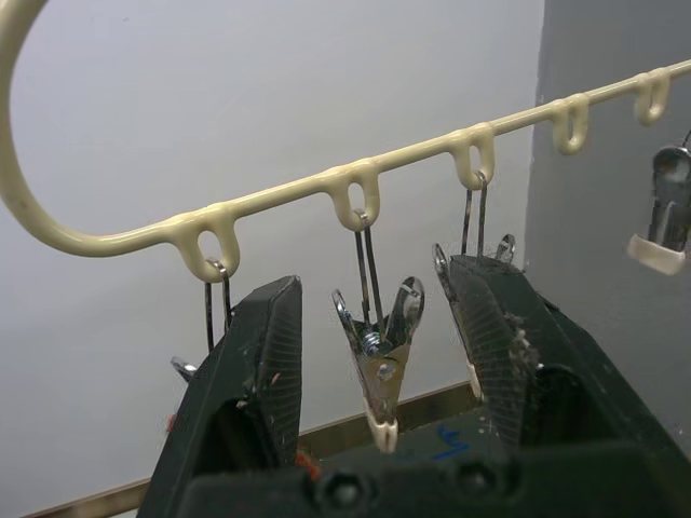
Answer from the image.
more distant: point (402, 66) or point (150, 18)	point (402, 66)
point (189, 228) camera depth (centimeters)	11.3
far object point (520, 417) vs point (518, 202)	point (518, 202)
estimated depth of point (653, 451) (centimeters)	5.7
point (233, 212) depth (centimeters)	12.3
